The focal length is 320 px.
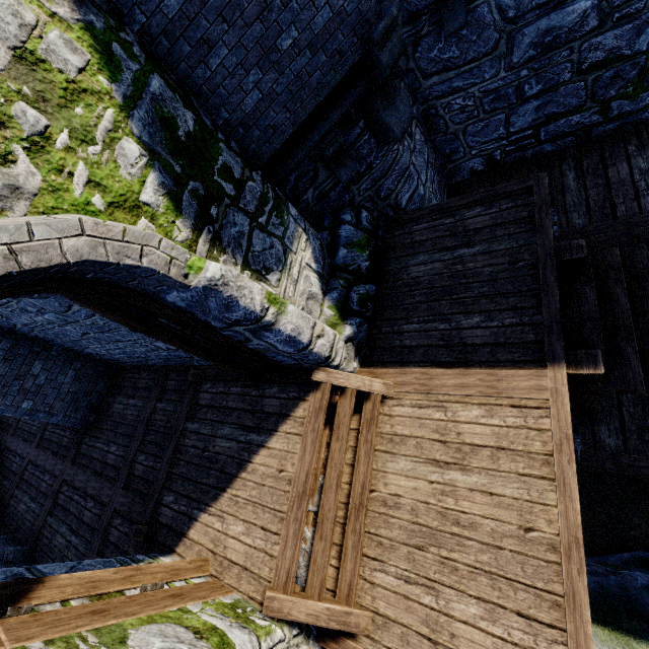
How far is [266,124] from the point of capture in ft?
12.5

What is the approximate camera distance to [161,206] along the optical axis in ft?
9.27

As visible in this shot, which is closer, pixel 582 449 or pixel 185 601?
pixel 185 601

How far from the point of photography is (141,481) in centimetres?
657

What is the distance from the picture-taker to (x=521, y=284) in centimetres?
404

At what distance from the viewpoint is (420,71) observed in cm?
595

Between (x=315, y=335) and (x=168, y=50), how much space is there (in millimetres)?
3224

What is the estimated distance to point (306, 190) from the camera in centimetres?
502

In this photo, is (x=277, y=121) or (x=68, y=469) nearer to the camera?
(x=277, y=121)

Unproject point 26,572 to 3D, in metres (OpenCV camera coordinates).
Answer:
(-3.06, 2.55, 3.33)

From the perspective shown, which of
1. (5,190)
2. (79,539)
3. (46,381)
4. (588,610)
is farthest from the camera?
(46,381)

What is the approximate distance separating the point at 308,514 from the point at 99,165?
4.38m

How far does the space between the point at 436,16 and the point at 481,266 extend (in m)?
4.23

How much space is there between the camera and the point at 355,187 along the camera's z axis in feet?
17.6

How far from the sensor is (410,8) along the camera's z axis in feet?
17.0

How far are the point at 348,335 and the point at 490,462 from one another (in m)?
2.27

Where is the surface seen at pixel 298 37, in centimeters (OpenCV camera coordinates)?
(-28, -306, 345)

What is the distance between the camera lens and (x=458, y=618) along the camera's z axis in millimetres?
3055

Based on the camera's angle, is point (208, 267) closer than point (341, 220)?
Yes

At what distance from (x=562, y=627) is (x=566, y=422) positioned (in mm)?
1673

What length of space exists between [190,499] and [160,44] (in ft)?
18.3

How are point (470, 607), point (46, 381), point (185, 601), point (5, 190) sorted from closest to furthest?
point (5, 190), point (470, 607), point (185, 601), point (46, 381)

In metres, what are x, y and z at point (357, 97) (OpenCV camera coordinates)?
(0.42, -2.92, 4.18)
